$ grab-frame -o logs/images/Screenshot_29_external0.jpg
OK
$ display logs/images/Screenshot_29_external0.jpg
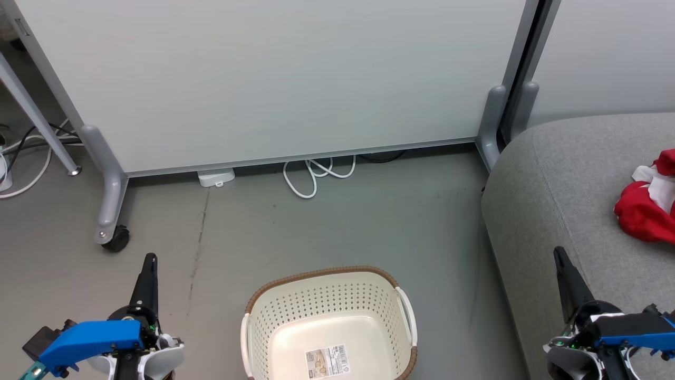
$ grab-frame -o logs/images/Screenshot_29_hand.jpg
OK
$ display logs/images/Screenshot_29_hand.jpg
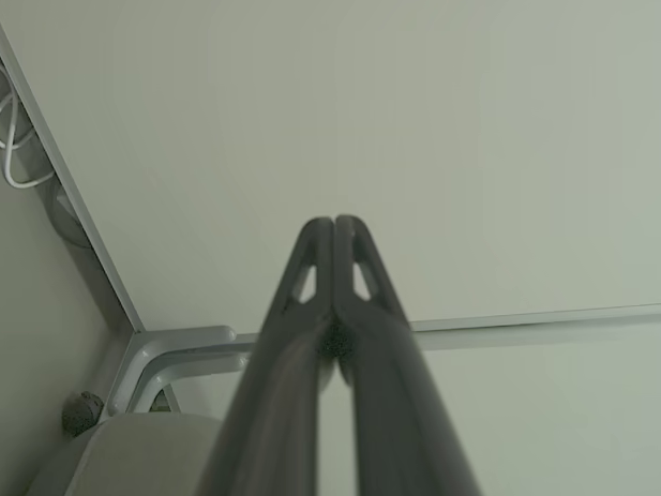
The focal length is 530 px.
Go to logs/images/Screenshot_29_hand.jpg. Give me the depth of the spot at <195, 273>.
It's 0.882 m away.
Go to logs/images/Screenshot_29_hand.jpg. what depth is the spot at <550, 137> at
That's 0.698 m.
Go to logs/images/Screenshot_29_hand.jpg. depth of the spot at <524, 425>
1.078 m from the camera.
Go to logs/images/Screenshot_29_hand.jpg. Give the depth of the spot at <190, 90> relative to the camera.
0.679 m from the camera.
